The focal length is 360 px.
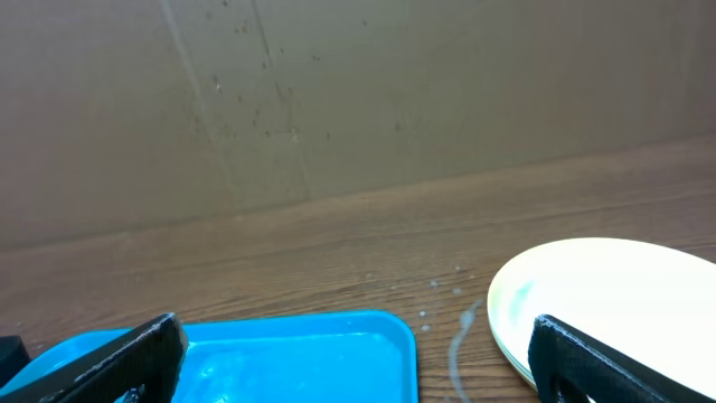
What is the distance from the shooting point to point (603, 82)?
1.727 feet

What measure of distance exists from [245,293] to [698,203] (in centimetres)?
53.0

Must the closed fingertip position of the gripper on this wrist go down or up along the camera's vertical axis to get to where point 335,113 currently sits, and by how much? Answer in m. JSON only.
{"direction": "up", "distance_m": 0.175}

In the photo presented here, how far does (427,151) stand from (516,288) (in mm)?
317

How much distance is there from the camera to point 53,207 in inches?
28.85

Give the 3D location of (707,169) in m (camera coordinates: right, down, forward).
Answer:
(0.446, -0.038, 0.455)

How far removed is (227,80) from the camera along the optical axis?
58.7 cm

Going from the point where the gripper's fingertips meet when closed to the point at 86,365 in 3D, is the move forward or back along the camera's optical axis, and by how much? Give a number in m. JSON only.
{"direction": "back", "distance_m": 0.030}

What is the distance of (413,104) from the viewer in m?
0.571

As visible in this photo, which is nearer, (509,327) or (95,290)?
(509,327)

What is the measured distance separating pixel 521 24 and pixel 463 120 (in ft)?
0.498

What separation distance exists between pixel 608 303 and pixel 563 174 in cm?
27.9

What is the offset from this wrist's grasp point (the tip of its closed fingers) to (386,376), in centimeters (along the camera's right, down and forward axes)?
(2.6, 10.7, 19.6)

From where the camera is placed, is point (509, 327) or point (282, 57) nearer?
point (509, 327)

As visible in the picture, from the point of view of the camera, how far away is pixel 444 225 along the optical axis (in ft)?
1.575

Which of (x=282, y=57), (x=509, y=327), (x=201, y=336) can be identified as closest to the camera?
(x=509, y=327)

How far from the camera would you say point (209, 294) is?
45.8 centimetres

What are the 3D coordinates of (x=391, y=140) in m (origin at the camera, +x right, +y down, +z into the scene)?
(0.060, -0.098, 0.599)

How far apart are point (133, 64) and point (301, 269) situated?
448mm

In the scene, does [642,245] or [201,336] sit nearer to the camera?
[642,245]

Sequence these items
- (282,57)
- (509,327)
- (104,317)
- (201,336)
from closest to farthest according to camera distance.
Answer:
(509,327) < (201,336) < (104,317) < (282,57)

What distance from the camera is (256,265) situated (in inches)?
19.57

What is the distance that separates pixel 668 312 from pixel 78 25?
83.3 centimetres

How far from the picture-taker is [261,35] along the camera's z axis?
21.75 inches

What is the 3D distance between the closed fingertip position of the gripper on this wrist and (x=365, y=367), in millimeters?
234

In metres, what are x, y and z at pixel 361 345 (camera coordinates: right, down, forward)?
(0.006, 0.130, 0.325)

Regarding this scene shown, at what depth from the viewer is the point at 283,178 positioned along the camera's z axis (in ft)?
2.127
